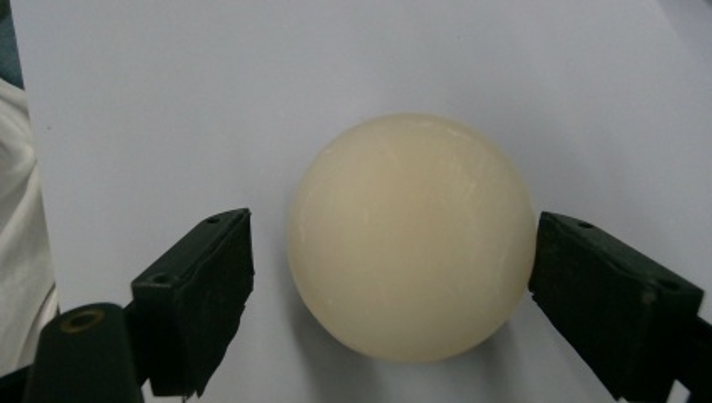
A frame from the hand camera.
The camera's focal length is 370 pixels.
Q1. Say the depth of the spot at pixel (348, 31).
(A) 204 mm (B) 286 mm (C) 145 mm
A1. (C) 145 mm

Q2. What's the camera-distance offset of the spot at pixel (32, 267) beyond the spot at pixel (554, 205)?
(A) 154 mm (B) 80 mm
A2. (B) 80 mm

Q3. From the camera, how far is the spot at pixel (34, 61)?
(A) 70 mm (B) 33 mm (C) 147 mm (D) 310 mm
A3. (C) 147 mm

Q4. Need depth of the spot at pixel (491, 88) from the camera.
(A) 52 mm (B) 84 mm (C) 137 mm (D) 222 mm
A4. (C) 137 mm

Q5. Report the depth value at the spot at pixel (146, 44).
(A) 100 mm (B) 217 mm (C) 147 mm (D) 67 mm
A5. (C) 147 mm

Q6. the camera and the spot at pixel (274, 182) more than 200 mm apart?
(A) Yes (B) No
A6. (B) No

